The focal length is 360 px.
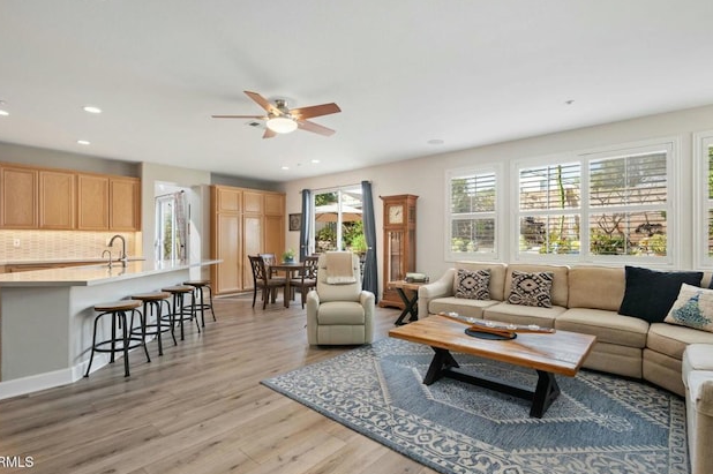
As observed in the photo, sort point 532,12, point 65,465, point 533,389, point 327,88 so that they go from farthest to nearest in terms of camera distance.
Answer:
1. point 327,88
2. point 533,389
3. point 532,12
4. point 65,465

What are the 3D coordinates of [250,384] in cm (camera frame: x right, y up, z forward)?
(-90, -125, 304)

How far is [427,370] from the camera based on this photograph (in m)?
3.33

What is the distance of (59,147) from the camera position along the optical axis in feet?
18.3

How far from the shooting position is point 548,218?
5000 mm

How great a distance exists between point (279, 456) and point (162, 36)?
2880 millimetres

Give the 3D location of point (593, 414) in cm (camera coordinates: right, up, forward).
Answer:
(166, -125, 254)

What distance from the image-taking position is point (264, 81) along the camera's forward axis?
10.7 ft

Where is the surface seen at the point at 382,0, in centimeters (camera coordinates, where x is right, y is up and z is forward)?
(16, 143, 220)

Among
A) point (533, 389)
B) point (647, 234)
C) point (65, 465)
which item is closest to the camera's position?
point (65, 465)

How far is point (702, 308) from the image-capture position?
303 cm

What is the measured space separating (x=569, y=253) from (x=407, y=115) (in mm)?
2841

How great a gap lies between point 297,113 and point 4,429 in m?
3.16

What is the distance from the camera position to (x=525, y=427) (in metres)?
2.36

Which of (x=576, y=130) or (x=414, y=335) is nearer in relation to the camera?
(x=414, y=335)

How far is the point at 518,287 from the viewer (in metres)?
4.27

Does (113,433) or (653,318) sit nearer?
(113,433)

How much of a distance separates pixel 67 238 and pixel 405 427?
6503mm

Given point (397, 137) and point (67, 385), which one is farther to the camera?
point (397, 137)

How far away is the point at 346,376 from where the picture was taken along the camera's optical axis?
10.5 feet

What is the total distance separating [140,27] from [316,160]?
4.19m

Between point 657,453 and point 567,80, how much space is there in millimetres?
2924

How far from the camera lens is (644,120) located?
168 inches
